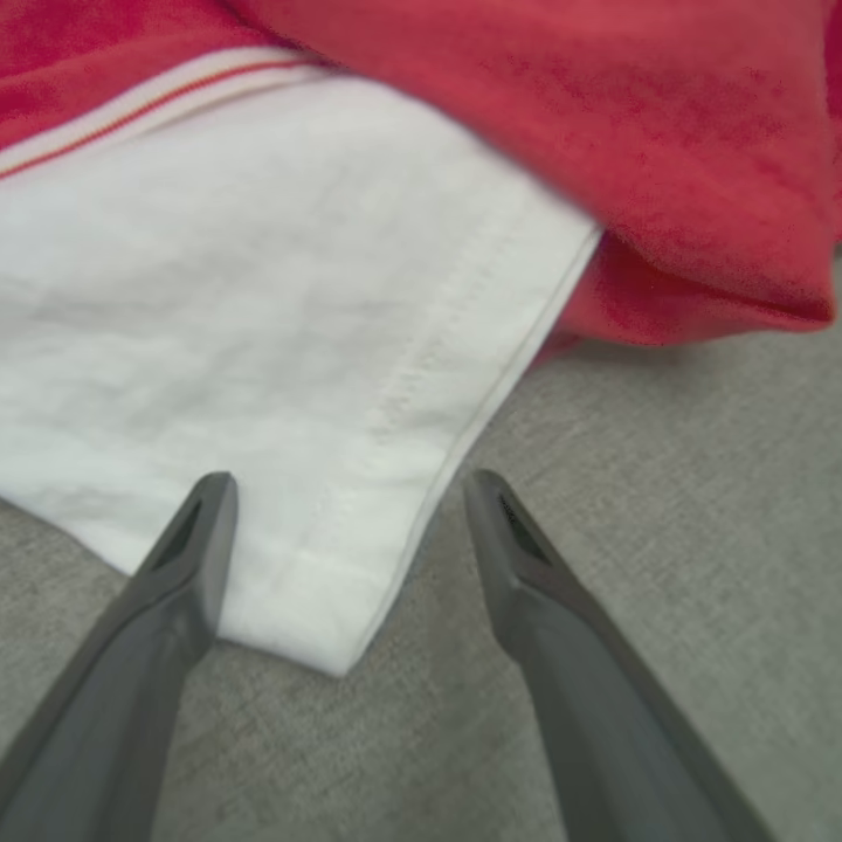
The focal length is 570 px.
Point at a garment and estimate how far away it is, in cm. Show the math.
Pixel: (201, 294)
Endpoints: (16, 506), (258, 93)
Size in pixels = √((258 - 16)² + (506 - 93)²) = 479 px
Physical size ≈ 9.3 cm
Distance = focal length × physical size / size in pixels = 570 × 9.3 / 479 = 11.1 cm
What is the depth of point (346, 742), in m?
0.102
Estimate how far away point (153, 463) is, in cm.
11.3
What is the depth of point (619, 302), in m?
0.121
